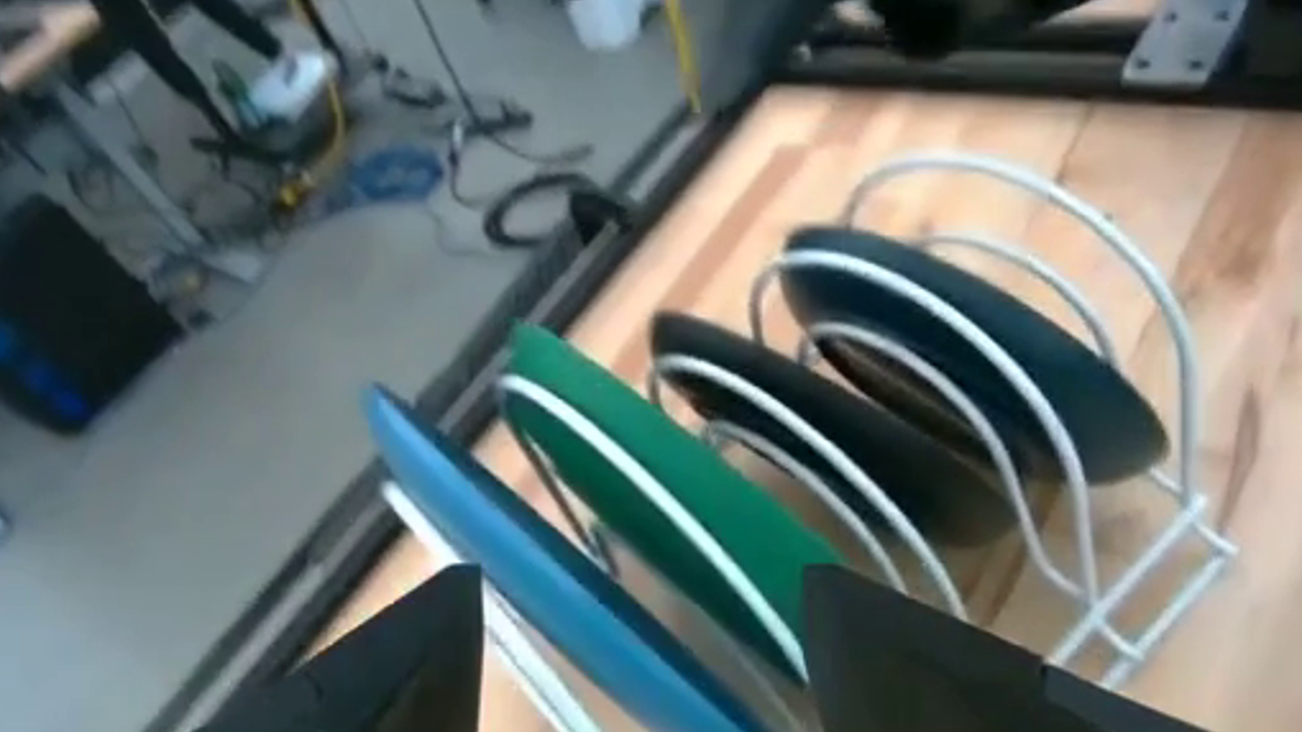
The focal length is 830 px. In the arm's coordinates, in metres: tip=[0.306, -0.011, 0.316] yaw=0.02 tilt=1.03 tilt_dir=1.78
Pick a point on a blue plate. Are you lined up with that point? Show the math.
Blue plate: pixel (571, 602)
Going straight down, the gripper lands: below the image
Gap right in the image ~ -0.041 m
Gap up in the image ~ 0.057 m
Image right, in the arm's axes = (cos(yaw), sin(yaw)) = (cos(0.02), sin(0.02)) = (1.000, 0.020)
Image up, in the arm's axes = (-sin(yaw), cos(yaw)) = (-0.020, 1.000)
Move = gap right * image right + gap up * image up = -0.041 * (1.000, 0.020) + 0.057 * (-0.020, 1.000) = (-0.042, 0.056) m
Goal = tip + move = (0.306, -0.011) + (-0.042, 0.056) = (0.264, 0.045) m
Distance to move = sqrt((-0.042)**2 + 0.056**2) = 0.070 m
Lined up (within 0.02 m)? 0.070 >= 0.02, so no
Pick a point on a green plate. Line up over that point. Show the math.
Green plate: pixel (766, 538)
Going straight down, the gripper lands: below the image
Gap right in the image ~ 0.013 m
Gap up in the image ~ 0.078 m
Image right, in the arm's axes = (cos(yaw), sin(yaw)) = (cos(0.02), sin(0.02)) = (1.000, 0.020)
Image up, in the arm's axes = (-sin(yaw), cos(yaw)) = (-0.020, 1.000)
Move = gap right * image right + gap up * image up = 0.013 * (1.000, 0.020) + 0.078 * (-0.020, 1.000) = (0.011, 0.078) m
Goal = tip + move = (0.306, -0.011) + (0.011, 0.078) = (0.317, 0.067) m
Distance to move = sqrt(0.011**2 + 0.078**2) = 0.079 m
Lined up to begin with (within 0.02 m)? 0.079 >= 0.02, so no
